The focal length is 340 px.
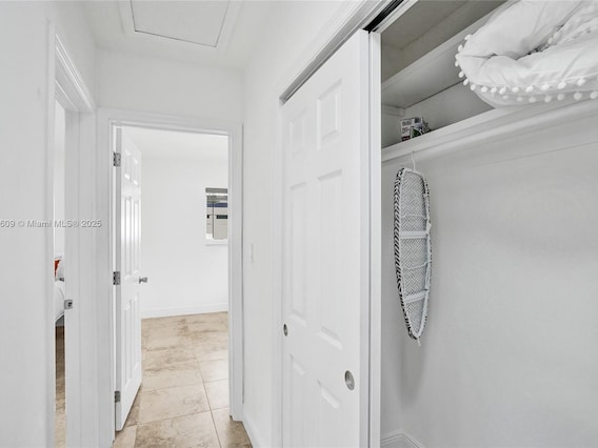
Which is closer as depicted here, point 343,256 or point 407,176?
point 343,256

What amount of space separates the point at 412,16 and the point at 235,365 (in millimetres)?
2346

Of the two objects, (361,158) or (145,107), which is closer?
(361,158)

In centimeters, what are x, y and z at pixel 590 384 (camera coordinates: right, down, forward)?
(105, 58, 121)

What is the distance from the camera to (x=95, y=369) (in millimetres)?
2025

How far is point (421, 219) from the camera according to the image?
1636 millimetres

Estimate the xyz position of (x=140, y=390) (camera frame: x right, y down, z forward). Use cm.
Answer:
(-131, 138, 284)

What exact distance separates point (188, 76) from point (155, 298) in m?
3.89

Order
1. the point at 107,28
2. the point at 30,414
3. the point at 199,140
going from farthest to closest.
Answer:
the point at 199,140 → the point at 107,28 → the point at 30,414

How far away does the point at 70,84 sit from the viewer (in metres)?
1.61

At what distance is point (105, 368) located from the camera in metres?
2.09

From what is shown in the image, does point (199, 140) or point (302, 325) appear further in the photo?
point (199, 140)

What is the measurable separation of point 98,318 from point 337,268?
1.67 meters

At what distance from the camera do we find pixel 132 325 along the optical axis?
8.42ft

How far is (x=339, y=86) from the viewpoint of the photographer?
3.71ft

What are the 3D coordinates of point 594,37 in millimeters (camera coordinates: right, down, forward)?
(685, -434, 781)

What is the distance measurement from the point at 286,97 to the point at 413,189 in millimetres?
744

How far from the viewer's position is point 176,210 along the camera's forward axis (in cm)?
536

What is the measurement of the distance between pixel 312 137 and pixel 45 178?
943mm

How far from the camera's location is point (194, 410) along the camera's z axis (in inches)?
100

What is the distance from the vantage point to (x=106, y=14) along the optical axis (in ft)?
5.83

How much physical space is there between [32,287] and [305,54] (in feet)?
4.09

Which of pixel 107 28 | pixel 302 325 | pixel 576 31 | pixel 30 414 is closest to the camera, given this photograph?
pixel 576 31
